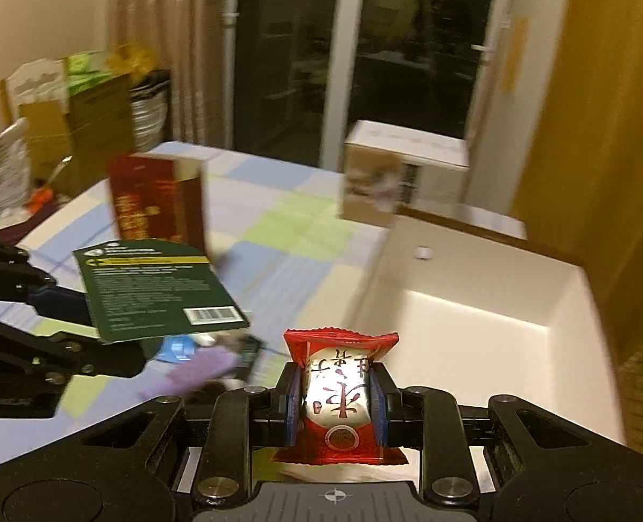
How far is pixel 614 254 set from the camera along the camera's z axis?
68.1 centimetres

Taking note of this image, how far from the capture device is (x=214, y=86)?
1.738 metres

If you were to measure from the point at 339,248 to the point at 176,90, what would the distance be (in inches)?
57.21

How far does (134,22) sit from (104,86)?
2.316 feet

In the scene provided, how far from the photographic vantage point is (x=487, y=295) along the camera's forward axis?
482 millimetres

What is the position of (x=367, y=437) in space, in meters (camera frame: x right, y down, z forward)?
(0.015, 0.057, 0.120)

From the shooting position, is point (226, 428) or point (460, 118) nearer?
point (226, 428)

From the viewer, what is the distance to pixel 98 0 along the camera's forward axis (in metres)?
1.548

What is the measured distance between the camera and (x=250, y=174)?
0.764m

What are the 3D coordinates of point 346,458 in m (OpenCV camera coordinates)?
(0.008, 0.063, 0.117)

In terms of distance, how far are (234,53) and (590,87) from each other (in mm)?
1735

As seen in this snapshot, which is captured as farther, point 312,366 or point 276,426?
point 312,366

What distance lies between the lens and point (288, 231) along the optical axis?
617 mm

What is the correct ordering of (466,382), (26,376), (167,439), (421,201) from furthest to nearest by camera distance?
(421,201), (466,382), (26,376), (167,439)

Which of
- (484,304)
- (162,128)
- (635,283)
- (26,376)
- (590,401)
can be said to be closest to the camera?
(26,376)

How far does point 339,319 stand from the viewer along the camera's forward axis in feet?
1.546

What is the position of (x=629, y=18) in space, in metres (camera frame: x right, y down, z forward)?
(0.522, -0.427, 0.435)

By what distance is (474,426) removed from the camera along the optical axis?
85mm

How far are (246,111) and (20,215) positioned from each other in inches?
52.33

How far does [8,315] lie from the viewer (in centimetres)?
40.9

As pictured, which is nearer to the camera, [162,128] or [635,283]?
[635,283]

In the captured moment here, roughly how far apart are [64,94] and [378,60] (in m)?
1.336

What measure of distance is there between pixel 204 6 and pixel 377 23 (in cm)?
77.4
